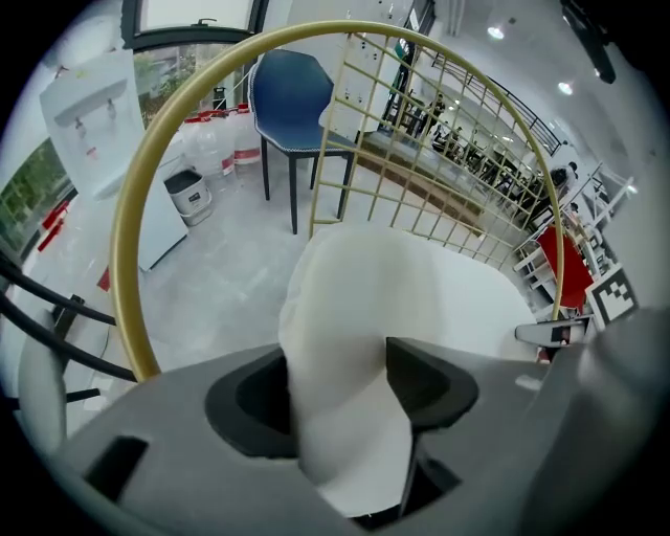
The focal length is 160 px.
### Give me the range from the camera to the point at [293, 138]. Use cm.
around 52.7 cm

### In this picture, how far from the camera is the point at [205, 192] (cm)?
around 62.5 cm

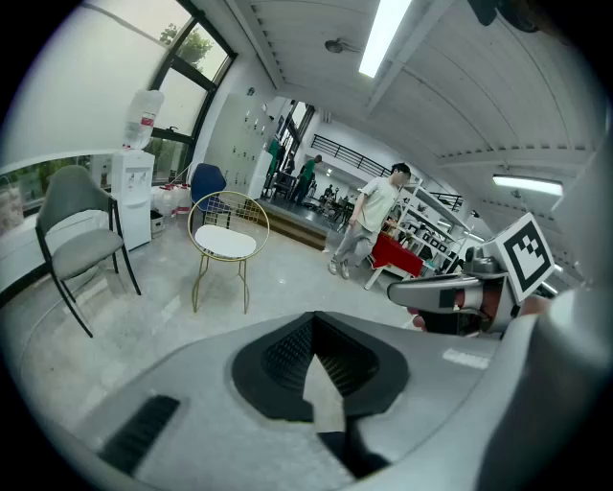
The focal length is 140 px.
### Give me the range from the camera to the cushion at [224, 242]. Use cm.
around 86.5 cm

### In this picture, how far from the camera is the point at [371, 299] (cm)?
around 180.5 cm

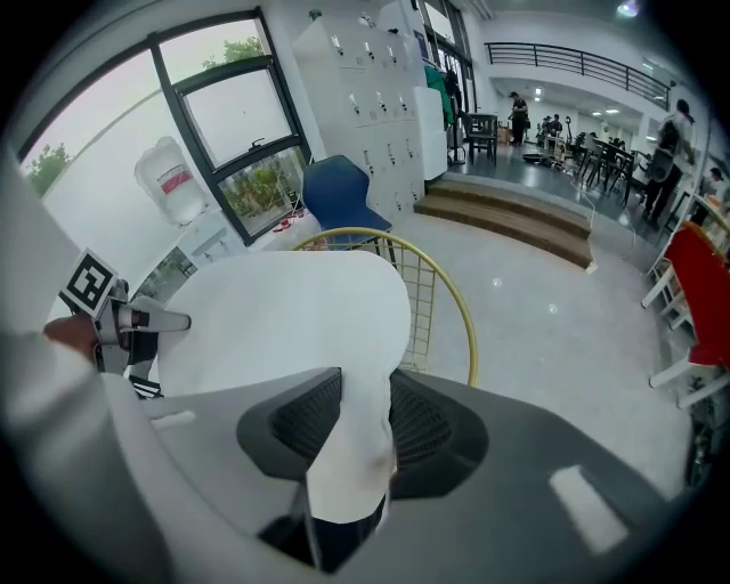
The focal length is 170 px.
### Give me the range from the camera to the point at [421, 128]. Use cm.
around 131.8 cm

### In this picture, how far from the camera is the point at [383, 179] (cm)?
around 133.2 cm

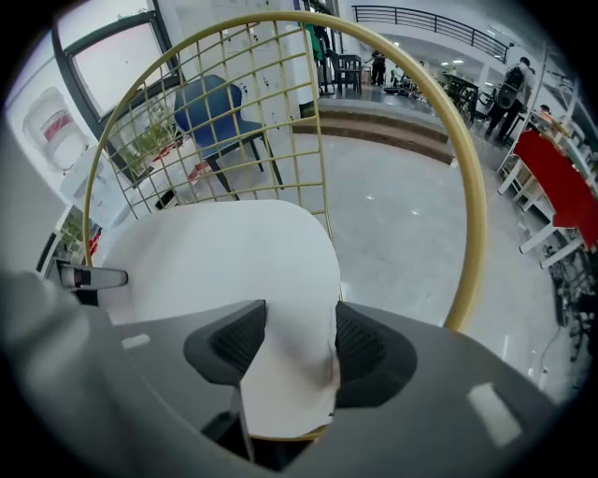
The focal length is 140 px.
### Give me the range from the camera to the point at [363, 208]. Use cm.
around 75.8 cm

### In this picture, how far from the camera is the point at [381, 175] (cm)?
around 88.5 cm

